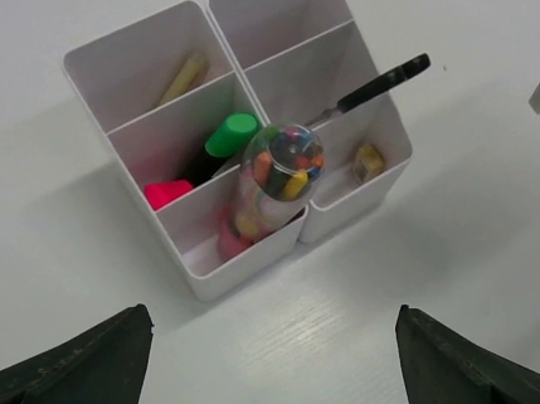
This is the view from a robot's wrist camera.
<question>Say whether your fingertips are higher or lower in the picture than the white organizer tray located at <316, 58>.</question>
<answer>lower</answer>
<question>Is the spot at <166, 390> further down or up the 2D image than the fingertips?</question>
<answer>down</answer>
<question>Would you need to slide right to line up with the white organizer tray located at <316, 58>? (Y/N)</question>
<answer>Y</answer>
